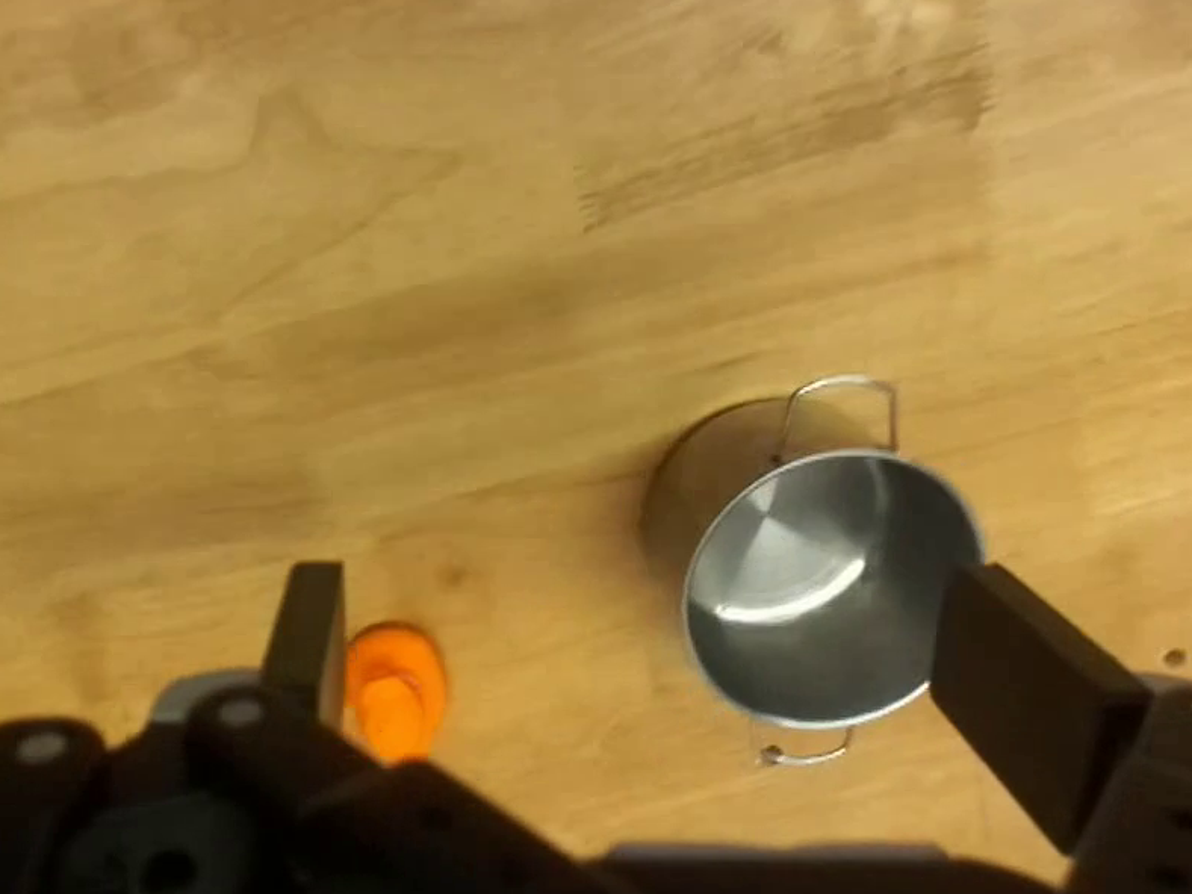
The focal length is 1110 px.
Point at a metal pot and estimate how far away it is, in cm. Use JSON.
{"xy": [808, 533], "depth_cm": 40.3}
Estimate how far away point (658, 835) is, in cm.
45.2
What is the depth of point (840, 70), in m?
0.346
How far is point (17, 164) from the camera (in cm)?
34.7
